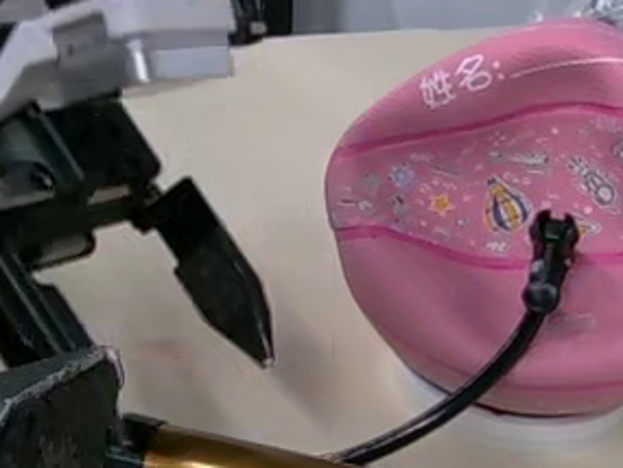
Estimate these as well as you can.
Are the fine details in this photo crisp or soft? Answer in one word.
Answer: Soft
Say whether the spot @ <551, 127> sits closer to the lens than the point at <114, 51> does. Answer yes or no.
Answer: no
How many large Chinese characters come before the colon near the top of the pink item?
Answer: Two characters
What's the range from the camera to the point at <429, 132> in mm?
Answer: It's about 367 millimetres away.
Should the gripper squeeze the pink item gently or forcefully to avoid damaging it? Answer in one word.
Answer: Gently
